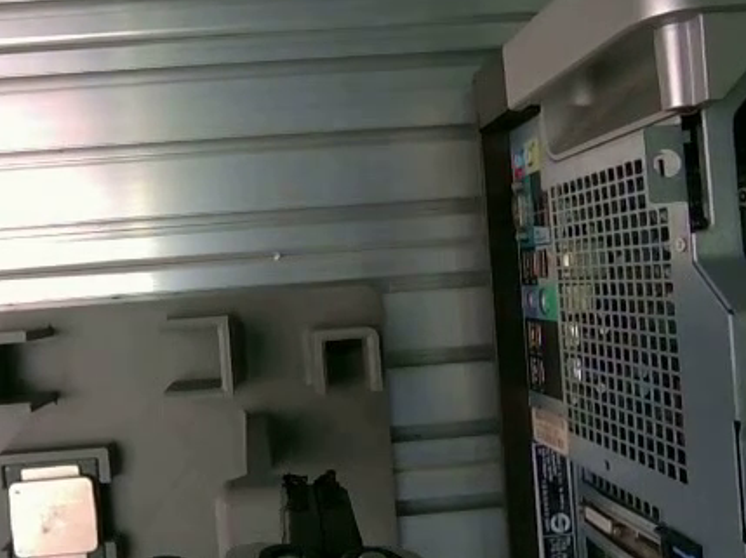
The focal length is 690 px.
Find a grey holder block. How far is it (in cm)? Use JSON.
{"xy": [341, 357], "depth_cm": 34.7}
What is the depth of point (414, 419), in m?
0.36
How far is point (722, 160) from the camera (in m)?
0.21
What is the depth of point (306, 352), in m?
0.36
